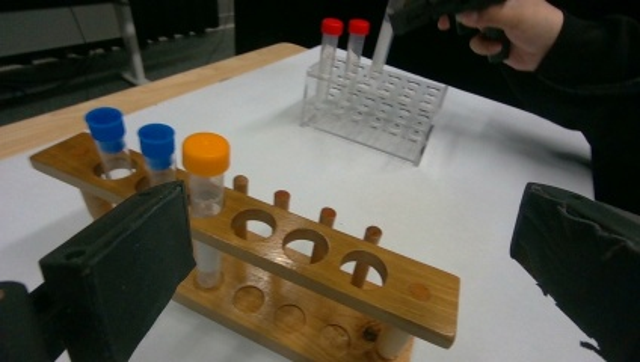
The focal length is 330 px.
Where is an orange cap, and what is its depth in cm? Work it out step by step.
Position in the image: (206, 147)
Endpoints: (183, 154), (228, 154)
Span in pixels = 228 - 183 = 45 px
True span ≈ 1.9 cm
Distance from the camera = focal length · true span / span in pixels = 330 · 1.9 / 45 = 13.9 cm
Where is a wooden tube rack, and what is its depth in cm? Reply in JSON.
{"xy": [287, 299], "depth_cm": 21.4}
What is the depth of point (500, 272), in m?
0.274
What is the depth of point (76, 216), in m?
0.262
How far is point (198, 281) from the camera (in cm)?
21.2
